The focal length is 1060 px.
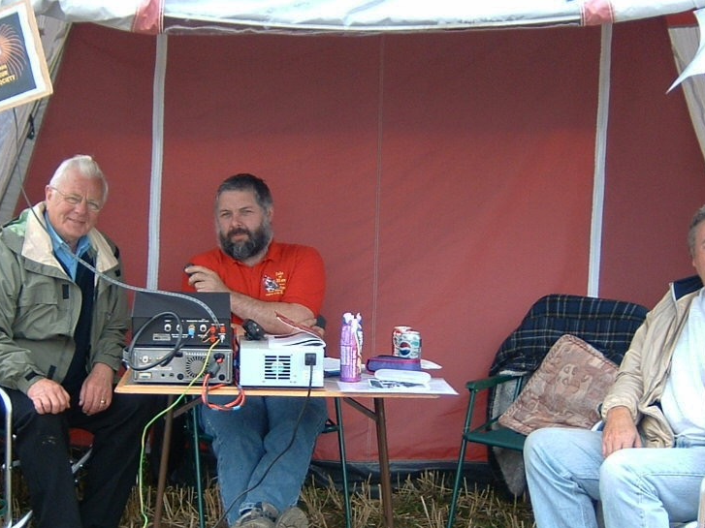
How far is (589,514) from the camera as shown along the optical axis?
115 inches

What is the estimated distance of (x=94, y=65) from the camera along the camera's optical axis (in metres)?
4.10

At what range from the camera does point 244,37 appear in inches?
163

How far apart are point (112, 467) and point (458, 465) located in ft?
4.27

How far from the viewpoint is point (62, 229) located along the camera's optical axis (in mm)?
3503

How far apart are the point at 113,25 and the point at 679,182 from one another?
2374mm

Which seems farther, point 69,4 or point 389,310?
point 389,310

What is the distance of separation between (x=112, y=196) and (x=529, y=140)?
5.44 feet

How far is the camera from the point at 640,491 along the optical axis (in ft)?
8.88

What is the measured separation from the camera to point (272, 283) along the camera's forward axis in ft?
12.7

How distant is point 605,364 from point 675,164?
94 centimetres

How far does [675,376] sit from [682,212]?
1.34 meters

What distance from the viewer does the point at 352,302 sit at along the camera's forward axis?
13.8ft

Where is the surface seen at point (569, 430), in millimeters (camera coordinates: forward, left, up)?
(3076, -628, -483)

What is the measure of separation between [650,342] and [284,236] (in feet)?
5.15

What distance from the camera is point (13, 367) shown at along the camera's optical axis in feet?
10.6

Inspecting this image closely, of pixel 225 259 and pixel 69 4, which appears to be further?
pixel 225 259

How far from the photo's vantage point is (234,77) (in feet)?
13.6

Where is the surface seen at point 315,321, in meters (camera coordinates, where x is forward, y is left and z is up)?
(3.73, 0.13, -0.20)

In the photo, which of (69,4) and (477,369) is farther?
(477,369)

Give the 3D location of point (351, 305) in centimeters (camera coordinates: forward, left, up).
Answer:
(420, 0, -17)
